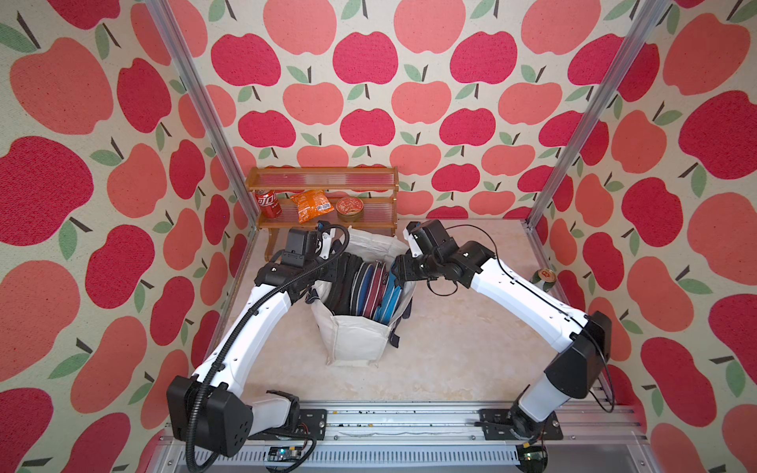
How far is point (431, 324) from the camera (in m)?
0.94
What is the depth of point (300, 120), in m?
0.95
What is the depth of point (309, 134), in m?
0.98
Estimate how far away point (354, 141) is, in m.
1.01
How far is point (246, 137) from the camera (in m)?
0.98
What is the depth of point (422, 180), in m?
1.13
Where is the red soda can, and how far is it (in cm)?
(268, 203), 96.3 cm
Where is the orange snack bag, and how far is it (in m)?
(311, 204), 1.012 m
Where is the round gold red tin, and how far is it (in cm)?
(348, 209), 100.5 cm
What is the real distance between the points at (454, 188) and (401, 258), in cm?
57.9
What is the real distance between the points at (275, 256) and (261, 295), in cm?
11.2
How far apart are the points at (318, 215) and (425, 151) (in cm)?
44.6
